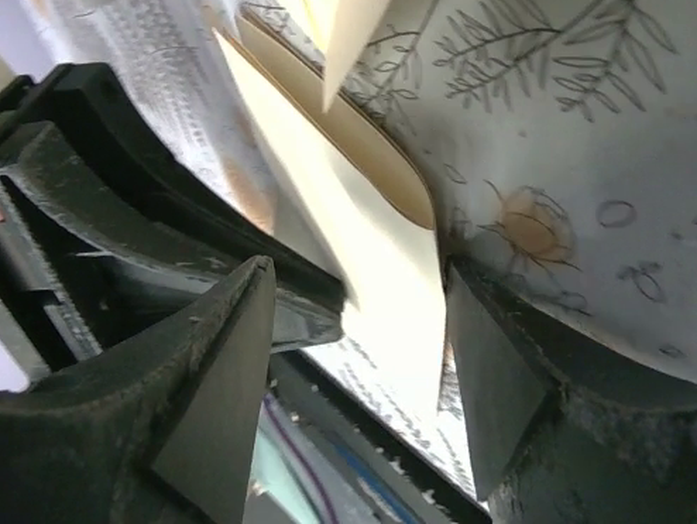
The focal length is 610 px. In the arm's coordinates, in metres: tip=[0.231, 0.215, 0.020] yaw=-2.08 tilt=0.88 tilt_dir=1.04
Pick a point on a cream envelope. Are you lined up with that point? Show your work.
Cream envelope: at (347, 174)
Spot straight below the gripper: (410, 232)
Gap right in the image ≈ -0.026 m
Gap up in the image ≈ 0.000 m
Image right, in the arm's axes = (cos(yaw), sin(yaw)) = (cos(-2.08), sin(-2.08)) = (-0.487, -0.873)
Image up, in the arm's axes = (-sin(yaw), cos(yaw)) = (0.873, -0.487)
Move = gap right · image right + gap up · image up = -0.026 · (-0.487, -0.873) + 0.000 · (0.873, -0.487) = (0.013, 0.023) m
Target = tip + move = (0.231, 0.215) + (0.013, 0.023) = (0.244, 0.238) m
Length of the move = √(0.013² + 0.023²) = 0.026 m
Lined up (within 0.02 m)? 0.026 ≥ 0.02, so no
